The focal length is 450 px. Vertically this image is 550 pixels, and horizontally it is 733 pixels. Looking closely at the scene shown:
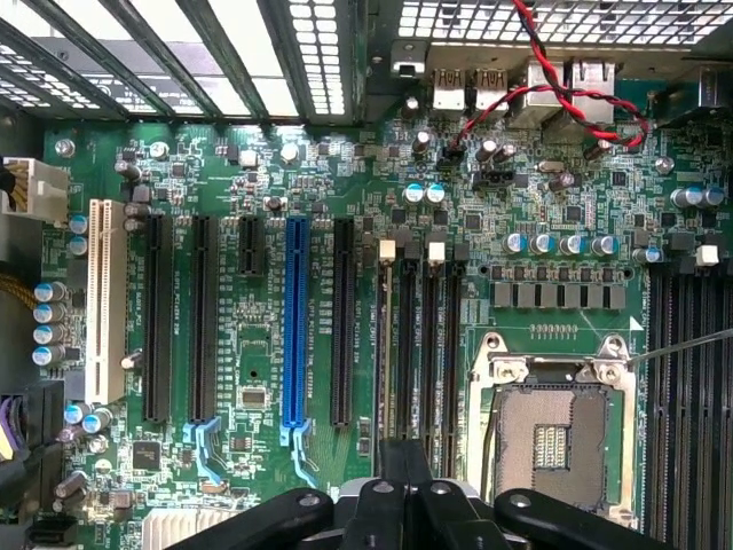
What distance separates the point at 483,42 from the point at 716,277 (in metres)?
0.148

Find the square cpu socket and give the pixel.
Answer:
[557,432]

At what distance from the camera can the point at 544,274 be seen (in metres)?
0.204

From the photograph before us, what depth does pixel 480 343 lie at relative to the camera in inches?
8.02

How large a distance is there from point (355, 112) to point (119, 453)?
18.4 cm

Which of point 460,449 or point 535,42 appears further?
point 460,449

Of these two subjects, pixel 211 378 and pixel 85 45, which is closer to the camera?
pixel 85 45

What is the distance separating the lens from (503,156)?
19.6 centimetres

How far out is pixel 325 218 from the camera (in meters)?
0.204

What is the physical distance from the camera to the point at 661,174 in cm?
20.6

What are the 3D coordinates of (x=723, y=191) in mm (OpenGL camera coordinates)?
(159, 39, -199)

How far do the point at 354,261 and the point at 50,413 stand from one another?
0.481 feet

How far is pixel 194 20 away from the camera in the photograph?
0.122 metres

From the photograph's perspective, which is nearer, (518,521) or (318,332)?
(518,521)

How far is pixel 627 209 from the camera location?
206 mm

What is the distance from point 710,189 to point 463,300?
12.0 cm

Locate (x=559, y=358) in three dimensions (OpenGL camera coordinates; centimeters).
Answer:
(8.7, -3.5, -20.0)

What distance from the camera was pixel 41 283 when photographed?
0.193 metres
